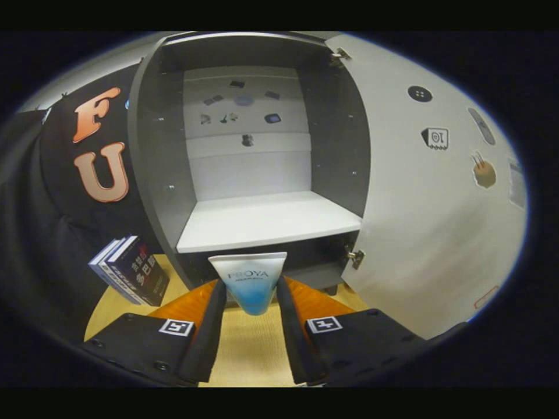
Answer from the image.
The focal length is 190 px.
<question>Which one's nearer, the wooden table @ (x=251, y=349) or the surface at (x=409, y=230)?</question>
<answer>the surface at (x=409, y=230)</answer>
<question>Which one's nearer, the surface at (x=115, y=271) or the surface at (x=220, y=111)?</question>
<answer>the surface at (x=115, y=271)</answer>
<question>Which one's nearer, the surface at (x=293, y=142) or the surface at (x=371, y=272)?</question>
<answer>the surface at (x=371, y=272)</answer>
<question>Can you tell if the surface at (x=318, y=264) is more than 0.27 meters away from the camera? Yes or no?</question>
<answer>yes</answer>
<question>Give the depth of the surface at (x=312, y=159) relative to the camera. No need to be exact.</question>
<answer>0.57 meters</answer>
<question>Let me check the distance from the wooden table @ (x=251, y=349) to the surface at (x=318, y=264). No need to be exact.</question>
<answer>0.33 meters</answer>
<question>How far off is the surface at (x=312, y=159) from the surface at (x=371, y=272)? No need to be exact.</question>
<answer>0.40 meters</answer>
